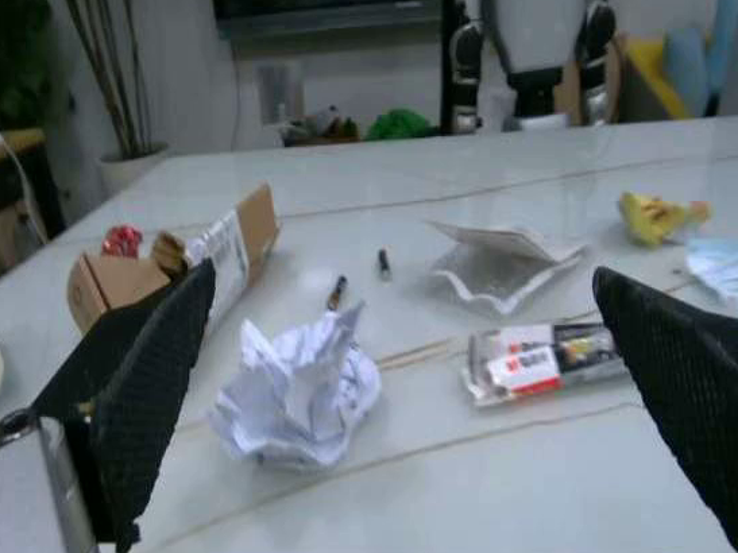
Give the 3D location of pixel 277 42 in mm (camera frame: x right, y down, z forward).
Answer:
(-517, -984, 2420)

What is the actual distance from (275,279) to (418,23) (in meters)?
2.18

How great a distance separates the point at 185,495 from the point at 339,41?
240.1 centimetres

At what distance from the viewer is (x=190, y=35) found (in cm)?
241.1

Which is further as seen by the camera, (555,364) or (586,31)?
(586,31)

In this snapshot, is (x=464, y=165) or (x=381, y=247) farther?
(x=464, y=165)

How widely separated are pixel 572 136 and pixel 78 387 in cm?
94.5

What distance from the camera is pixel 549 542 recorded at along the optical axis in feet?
0.79

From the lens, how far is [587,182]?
2.184ft

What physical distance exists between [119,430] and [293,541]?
20.1 centimetres

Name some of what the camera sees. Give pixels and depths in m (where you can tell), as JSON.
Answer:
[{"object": "crumpled white paper", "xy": [297, 391], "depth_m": 0.273}, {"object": "carton", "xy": [178, 267]}, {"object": "folded paper", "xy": [502, 263], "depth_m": 0.423}, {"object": "worktop", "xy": [468, 483], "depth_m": 0.274}, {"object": "yellow scrap", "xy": [657, 217], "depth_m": 0.489}, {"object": "flat packet", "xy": [541, 352], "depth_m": 0.331}]

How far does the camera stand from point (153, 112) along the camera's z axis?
2.54 metres

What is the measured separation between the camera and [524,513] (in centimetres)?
25.7

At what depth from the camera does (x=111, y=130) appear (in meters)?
2.61

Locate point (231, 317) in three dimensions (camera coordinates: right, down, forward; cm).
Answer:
(-13.8, 3.1, 43.3)

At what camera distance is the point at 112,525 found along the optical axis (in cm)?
7.3

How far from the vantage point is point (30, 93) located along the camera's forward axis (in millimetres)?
2233

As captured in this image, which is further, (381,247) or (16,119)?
(16,119)
